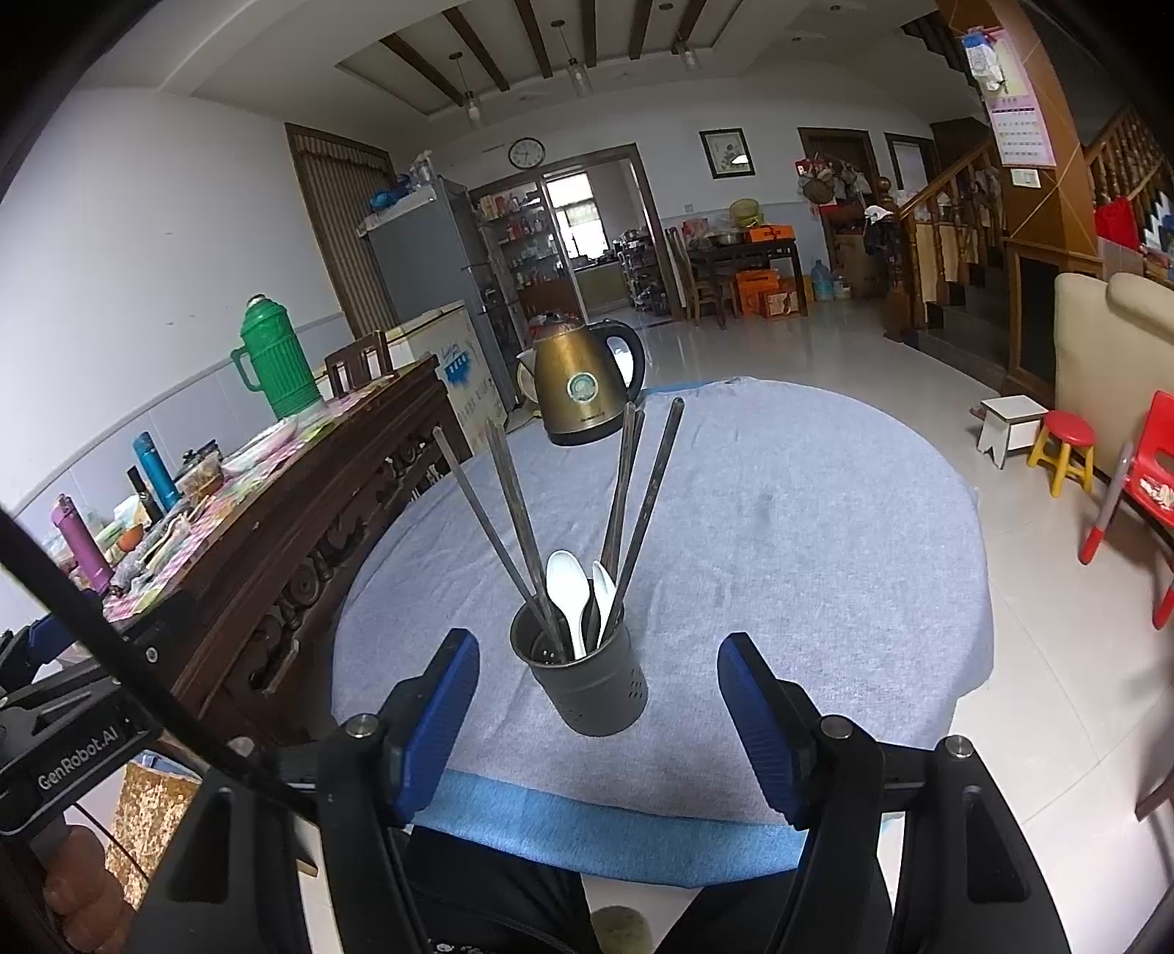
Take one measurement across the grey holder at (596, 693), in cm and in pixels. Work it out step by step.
Physical size ≈ 6.6 cm
Edges: (537, 680), (631, 648)
Apparent size = √((631 − 537)² + (680 − 648)²) = 99 px
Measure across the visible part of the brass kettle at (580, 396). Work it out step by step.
Physical size ≈ 21.4 cm
Edges: (579, 444), (583, 322)
Apparent size = √((583 − 579)² + (444 − 322)²) = 122 px
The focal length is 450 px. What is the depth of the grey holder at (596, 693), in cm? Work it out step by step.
Distance = focal length × physical size / apparent size = 450 × 6.6 / 99 = 30.0 cm
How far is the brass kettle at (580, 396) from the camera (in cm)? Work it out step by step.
Distance = focal length × physical size / apparent size = 450 × 21.4 / 122 = 78.9 cm
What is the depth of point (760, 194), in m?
3.52
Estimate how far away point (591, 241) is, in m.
4.18
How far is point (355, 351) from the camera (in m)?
1.38
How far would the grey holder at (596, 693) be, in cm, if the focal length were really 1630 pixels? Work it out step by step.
Distance = focal length × physical size / apparent size = 1630 × 6.6 / 99 = 108.7 cm
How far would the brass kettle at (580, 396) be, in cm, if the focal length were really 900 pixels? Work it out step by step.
Distance = focal length × physical size / apparent size = 900 × 21.4 / 122 = 157.9 cm
